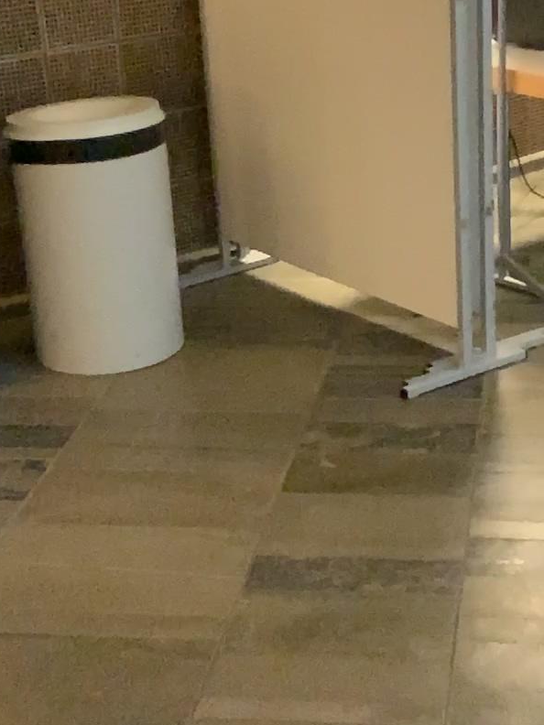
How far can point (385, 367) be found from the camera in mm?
4056

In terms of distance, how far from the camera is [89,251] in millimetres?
4062

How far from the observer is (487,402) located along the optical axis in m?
3.82

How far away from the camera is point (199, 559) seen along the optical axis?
10.5ft

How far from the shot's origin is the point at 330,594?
3019 millimetres

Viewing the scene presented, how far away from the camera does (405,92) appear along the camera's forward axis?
3876 millimetres

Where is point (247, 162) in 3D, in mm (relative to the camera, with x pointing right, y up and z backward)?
(-80, 647, -4682)

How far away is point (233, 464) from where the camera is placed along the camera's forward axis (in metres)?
3.61

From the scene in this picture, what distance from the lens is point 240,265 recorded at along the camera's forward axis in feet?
15.9

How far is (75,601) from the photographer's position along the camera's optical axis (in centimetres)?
306
